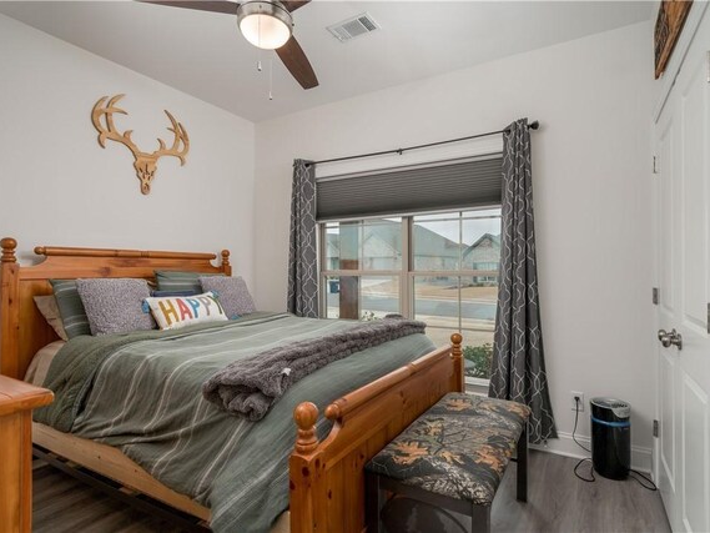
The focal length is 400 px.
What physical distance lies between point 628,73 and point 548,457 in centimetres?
242

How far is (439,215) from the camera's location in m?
3.13

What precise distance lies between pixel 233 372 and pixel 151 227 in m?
2.27

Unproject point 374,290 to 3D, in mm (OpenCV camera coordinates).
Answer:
(183, 212, 3534)

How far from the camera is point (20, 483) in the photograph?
2.91 ft

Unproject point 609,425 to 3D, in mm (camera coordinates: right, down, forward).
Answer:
(1406, 875, 2130)

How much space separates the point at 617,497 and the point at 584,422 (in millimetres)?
517

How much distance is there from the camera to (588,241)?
2.46 metres

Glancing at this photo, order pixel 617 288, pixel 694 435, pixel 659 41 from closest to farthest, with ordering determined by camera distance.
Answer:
pixel 694 435 < pixel 659 41 < pixel 617 288

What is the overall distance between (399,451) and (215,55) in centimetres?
280

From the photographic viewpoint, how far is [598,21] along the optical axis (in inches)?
91.7

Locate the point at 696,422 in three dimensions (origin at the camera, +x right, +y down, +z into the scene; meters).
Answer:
(1.16, 0.53, 1.30)

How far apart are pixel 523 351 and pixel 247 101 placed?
306 cm

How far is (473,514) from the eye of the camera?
1248 mm

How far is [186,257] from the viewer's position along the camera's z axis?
3379 mm

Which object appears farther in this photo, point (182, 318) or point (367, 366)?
point (182, 318)

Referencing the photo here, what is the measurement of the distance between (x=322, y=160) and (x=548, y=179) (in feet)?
6.25

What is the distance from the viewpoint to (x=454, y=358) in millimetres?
2339

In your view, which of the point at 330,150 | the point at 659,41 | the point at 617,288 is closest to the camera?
the point at 659,41

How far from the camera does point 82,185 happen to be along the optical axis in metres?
2.82

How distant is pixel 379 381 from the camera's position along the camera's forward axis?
1504 millimetres

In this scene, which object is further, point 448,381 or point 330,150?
point 330,150

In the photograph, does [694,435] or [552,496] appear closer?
[694,435]
